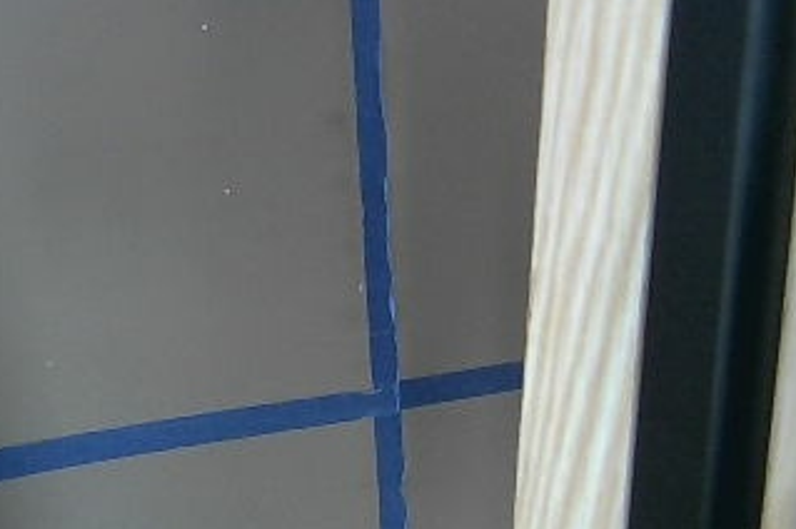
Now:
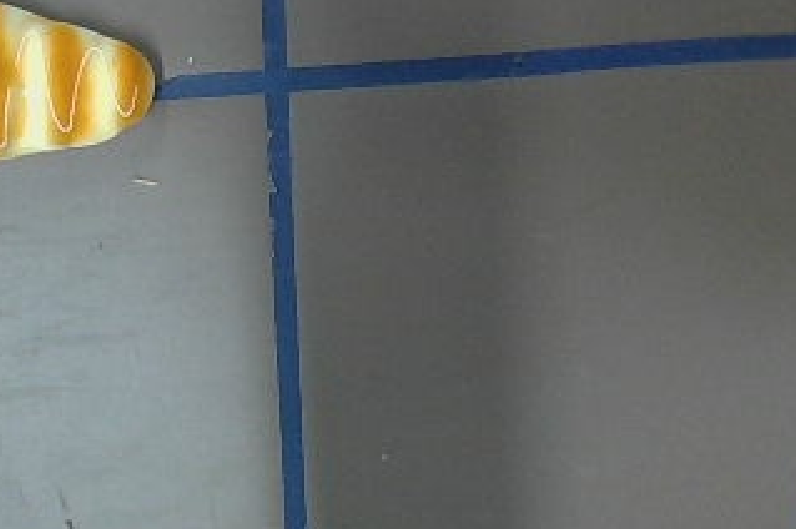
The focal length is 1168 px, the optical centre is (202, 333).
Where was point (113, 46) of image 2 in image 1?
out of view
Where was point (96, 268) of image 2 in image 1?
out of view
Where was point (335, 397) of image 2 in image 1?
out of view
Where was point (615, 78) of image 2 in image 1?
[90, 476]
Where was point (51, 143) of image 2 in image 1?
out of view
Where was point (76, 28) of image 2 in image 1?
out of view
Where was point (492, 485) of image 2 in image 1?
out of view
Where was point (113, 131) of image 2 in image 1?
out of view
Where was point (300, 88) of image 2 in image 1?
out of view
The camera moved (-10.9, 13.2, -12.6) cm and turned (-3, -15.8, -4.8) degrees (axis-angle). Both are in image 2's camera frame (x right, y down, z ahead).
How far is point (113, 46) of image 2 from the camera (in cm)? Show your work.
In image 1: out of view, so can't triangulate
Depth ≈ 46.5 cm
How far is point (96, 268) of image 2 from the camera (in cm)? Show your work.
In image 1: out of view, so can't triangulate
Depth ≈ 50.6 cm
